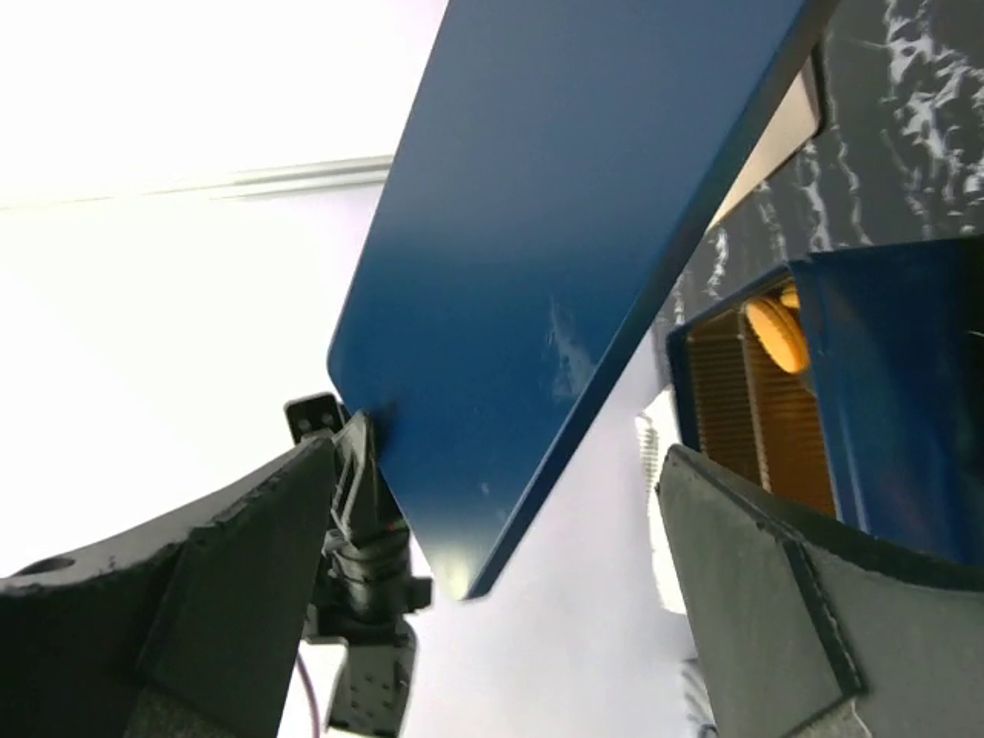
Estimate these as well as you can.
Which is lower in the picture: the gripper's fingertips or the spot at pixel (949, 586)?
The spot at pixel (949, 586).
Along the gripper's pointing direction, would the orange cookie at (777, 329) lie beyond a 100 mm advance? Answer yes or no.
Yes.
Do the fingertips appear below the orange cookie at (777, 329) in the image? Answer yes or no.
Yes.
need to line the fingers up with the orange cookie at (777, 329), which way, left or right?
right
